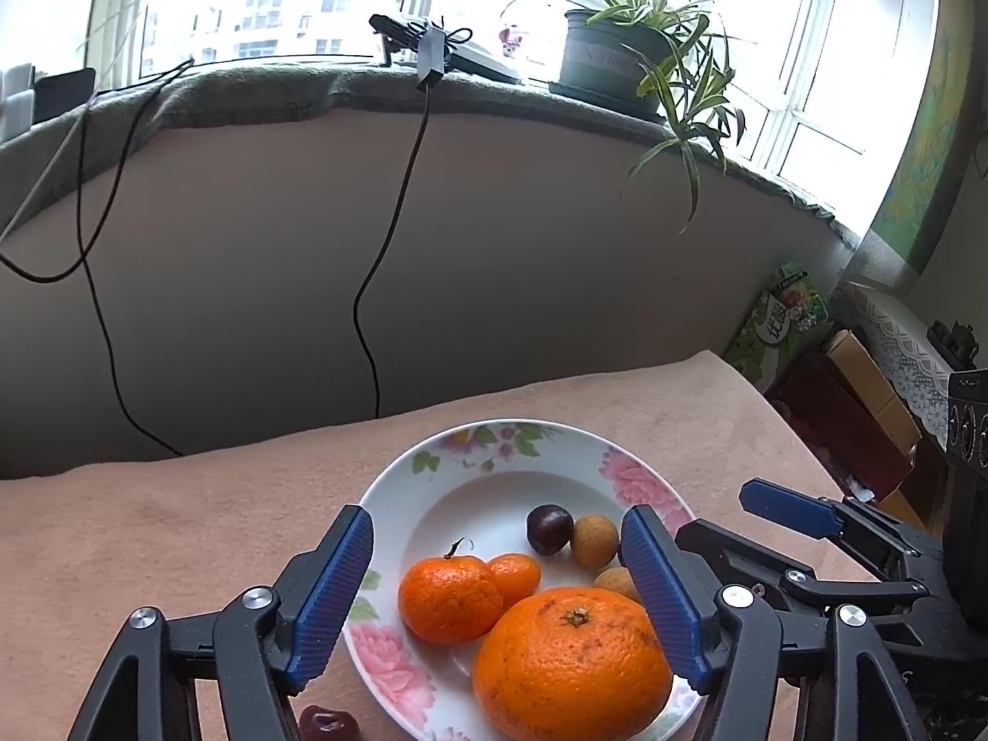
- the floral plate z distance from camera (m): 0.215
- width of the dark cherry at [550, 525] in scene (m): 0.023
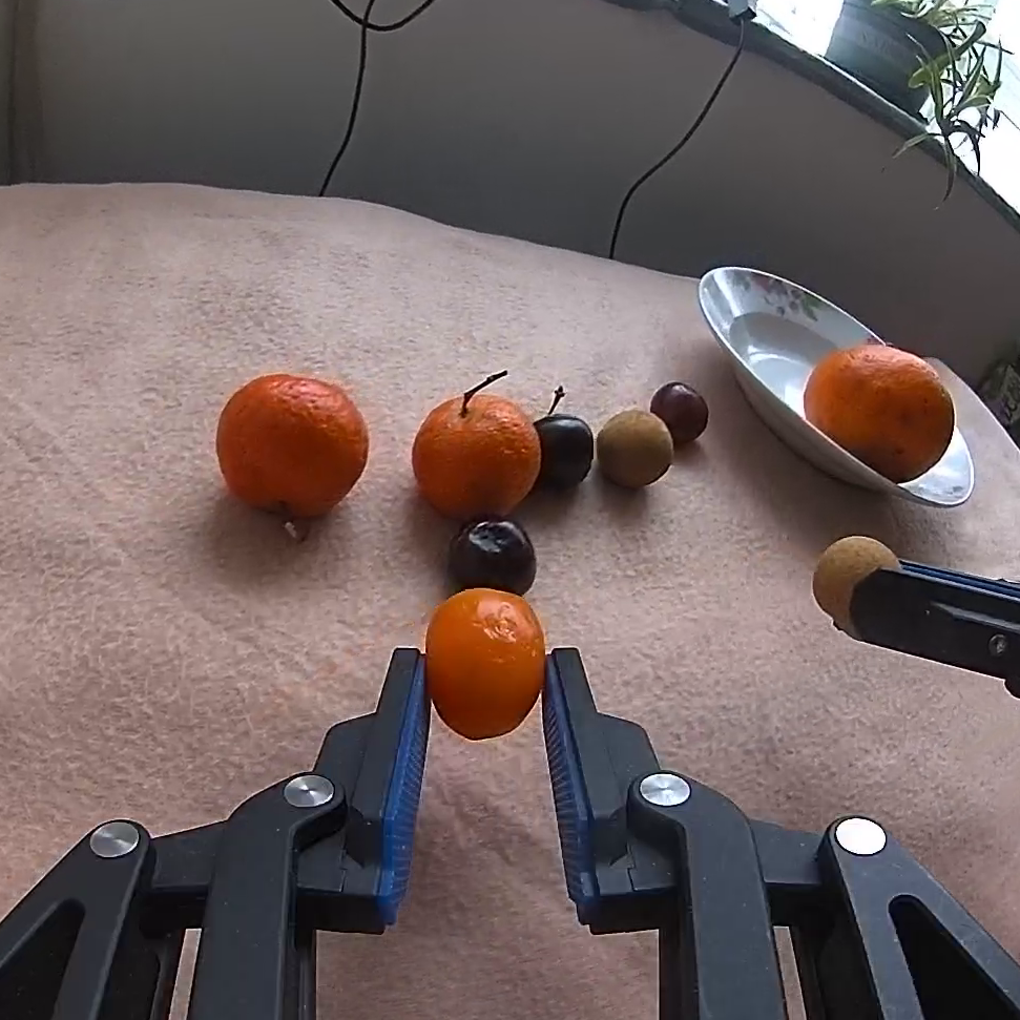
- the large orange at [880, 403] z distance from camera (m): 0.226
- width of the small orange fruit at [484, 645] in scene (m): 0.021
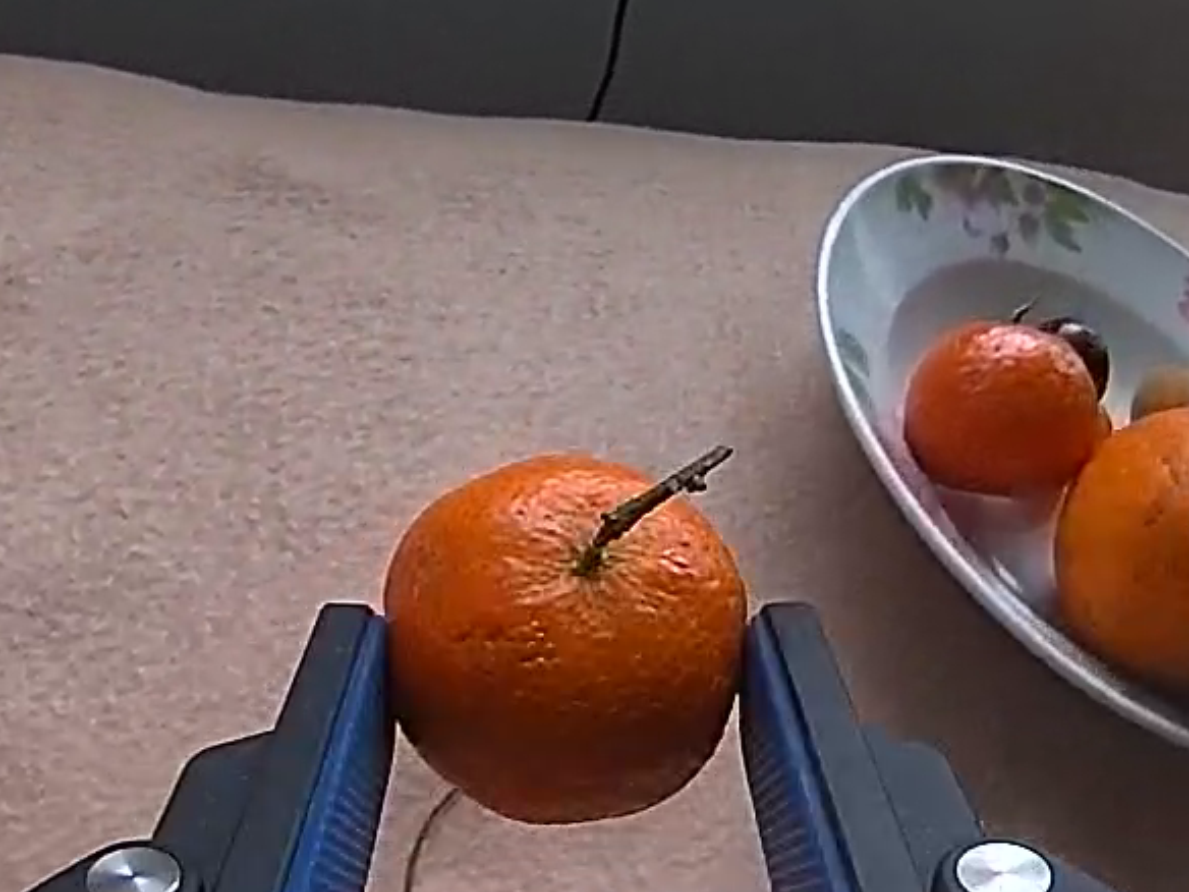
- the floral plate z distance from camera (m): 0.302
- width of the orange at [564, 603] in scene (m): 0.033
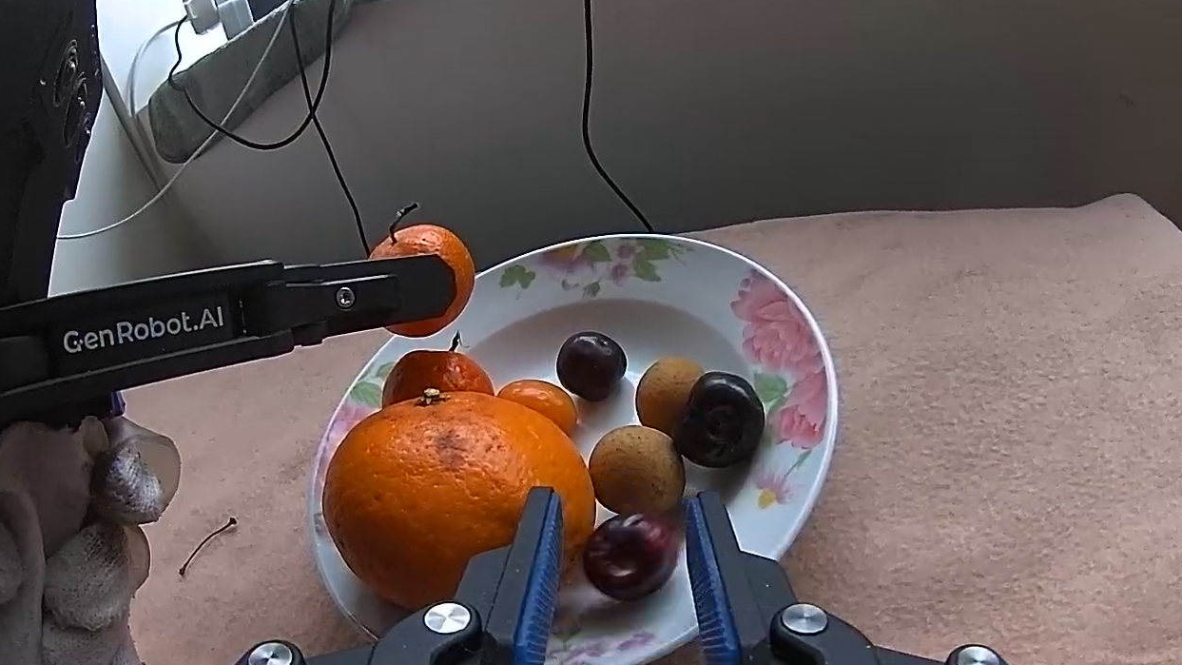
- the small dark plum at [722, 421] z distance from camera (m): 0.160
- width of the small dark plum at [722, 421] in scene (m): 0.023
